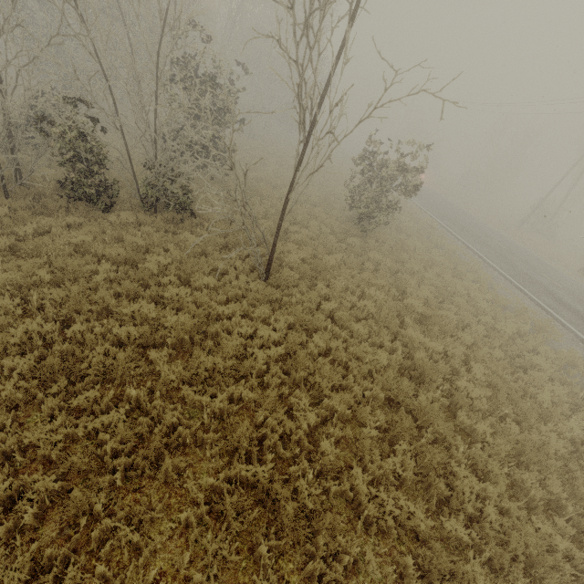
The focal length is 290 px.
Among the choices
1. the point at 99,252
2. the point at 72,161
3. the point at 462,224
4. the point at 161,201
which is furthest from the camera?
the point at 462,224

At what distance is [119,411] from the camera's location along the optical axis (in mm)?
5078

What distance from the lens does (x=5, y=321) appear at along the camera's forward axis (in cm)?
557

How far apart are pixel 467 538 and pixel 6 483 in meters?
6.61

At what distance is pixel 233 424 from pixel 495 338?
9.08 m

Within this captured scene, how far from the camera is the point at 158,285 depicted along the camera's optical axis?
26.9 feet

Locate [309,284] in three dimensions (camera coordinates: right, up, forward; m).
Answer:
(0.62, 0.27, 10.12)

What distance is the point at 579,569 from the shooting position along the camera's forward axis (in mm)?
5012

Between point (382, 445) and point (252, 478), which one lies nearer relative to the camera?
point (252, 478)

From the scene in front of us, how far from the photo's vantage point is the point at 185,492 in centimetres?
448

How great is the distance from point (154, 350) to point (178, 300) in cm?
193

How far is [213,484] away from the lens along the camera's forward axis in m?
4.53

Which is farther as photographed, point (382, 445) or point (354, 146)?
point (354, 146)

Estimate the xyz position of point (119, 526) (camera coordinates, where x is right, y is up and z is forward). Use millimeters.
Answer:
(-2133, -2903, 3621)

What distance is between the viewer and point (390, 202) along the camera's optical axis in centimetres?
1443

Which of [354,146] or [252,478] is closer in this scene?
[252,478]

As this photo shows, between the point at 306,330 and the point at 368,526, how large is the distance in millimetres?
4583

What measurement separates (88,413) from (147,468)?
4.71 ft

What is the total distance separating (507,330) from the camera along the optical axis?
1051 centimetres

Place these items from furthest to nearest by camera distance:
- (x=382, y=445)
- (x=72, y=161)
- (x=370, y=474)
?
1. (x=72, y=161)
2. (x=382, y=445)
3. (x=370, y=474)

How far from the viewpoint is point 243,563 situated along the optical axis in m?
4.00
